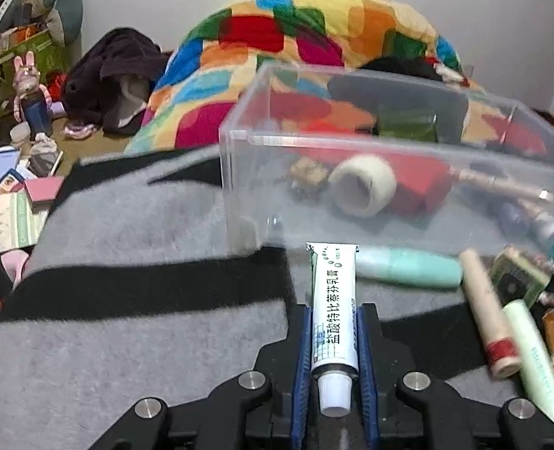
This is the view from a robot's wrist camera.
Depth difference? the point at (439, 32) vs. the pale green tube seen at (540, 360). Use centimetres. Just the number.
=> 142.3
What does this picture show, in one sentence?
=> A gripper holds a small white tube upside down above a grey and black striped cloth, in front of a clear plastic box of assorted items.
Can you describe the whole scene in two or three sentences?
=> A black gripper with blue pads is holding a small white tube over a grey and black striped surface. Behind it is a clear plastic box with various items inside, and several tubes and other small things lie beside it on the right. A colourful patchwork fabric is in the background, with a dark bundle of cloth and assorted clutter to the left.
Which is further off, the mint tube seen at (406, 268) or the colourful quilt seen at (280, 25)?
=> colourful quilt
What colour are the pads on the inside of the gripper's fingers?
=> The pads are blue.
Does the tape roll seen at (364, 184) or the white ointment tube seen at (333, 310) sit farther from the camera?
=> tape roll
I'd like the distance from the camera to the beige tube seen at (490, 315). Use centimetres. Just the number.
=> 14.6
